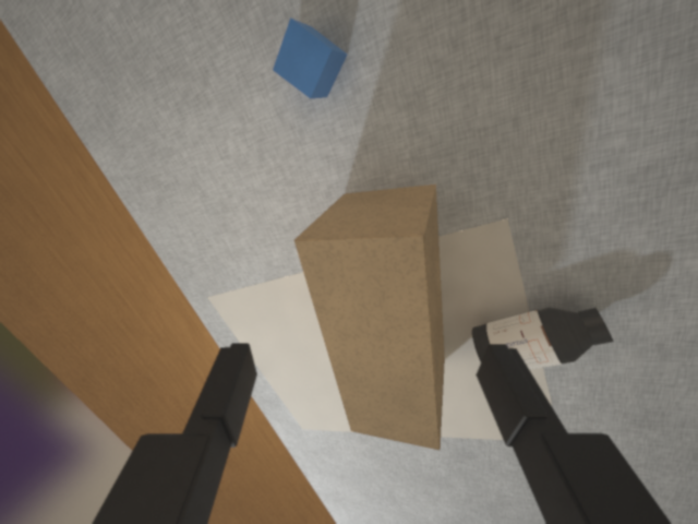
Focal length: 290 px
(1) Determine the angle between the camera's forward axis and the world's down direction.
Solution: 35°
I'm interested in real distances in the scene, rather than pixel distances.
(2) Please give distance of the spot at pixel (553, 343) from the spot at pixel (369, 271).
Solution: 0.180 metres
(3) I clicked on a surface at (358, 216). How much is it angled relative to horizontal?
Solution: 90°
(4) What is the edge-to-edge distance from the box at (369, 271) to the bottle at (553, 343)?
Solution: 0.029 metres
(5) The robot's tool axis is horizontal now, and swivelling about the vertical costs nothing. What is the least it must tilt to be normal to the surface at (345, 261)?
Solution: 90°
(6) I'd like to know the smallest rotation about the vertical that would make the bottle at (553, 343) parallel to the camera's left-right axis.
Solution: 36°
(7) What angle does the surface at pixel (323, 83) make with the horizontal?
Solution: 89°
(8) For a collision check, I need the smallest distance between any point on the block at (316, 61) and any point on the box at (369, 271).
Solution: 0.084 metres
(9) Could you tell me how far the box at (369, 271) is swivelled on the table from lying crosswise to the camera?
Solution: 79°
